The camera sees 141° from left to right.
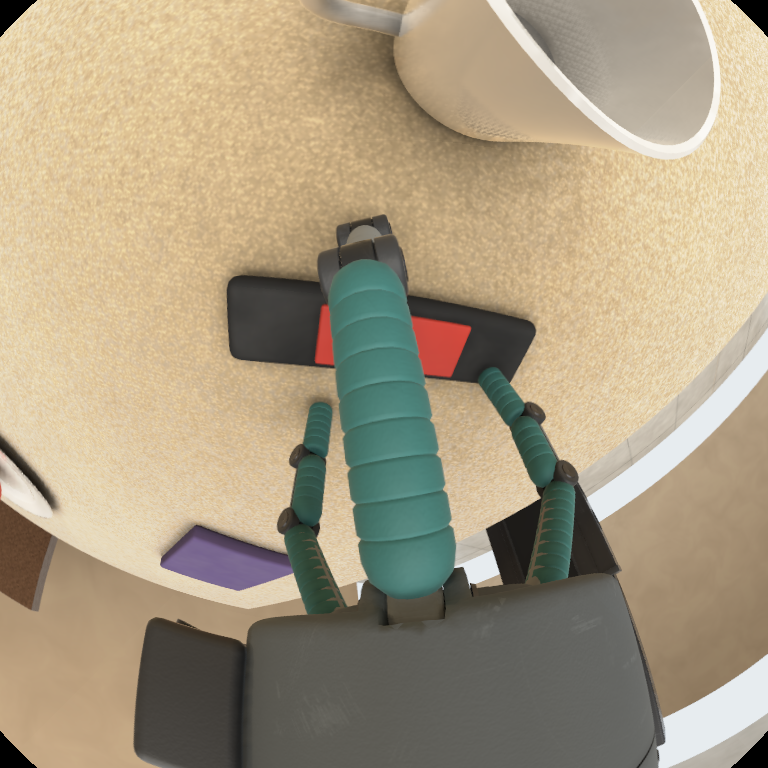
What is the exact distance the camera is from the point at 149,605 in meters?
1.096

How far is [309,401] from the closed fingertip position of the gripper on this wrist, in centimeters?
7.0

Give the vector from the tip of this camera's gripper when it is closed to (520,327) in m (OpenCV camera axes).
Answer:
(0.073, -0.016, -0.005)

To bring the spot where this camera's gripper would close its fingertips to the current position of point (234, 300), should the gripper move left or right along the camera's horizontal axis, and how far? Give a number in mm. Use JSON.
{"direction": "left", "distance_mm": 81}

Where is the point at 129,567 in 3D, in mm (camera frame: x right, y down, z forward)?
(-579, 418, 453)

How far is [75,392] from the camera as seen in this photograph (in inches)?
6.53

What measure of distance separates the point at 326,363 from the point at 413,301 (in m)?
0.056

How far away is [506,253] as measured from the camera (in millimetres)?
153

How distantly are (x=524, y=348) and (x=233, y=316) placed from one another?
0.168 m

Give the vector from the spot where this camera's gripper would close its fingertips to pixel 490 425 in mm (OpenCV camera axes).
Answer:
(79, 52, 69)

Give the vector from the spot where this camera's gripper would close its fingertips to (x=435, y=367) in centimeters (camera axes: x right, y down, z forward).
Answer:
(2.2, 0.8, 0.1)

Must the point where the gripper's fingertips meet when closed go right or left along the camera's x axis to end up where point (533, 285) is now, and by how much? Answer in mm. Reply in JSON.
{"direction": "right", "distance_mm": 82}

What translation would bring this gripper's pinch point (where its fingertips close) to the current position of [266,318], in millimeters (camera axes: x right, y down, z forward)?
(-66, -15, -29)

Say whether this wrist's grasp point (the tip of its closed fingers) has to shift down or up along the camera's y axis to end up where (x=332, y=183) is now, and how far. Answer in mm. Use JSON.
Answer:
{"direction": "up", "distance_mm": 74}

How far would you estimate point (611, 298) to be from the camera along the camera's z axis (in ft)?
0.581

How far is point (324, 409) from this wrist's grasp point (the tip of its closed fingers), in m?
0.060

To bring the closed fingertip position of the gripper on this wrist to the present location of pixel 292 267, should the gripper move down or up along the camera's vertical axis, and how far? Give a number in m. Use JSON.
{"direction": "up", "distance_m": 0.041}

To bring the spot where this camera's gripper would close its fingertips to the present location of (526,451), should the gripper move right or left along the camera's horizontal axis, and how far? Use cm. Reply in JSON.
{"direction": "right", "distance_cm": 6.3}

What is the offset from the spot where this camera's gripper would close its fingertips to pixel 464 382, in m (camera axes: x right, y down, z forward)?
(0.048, 0.017, 0.034)
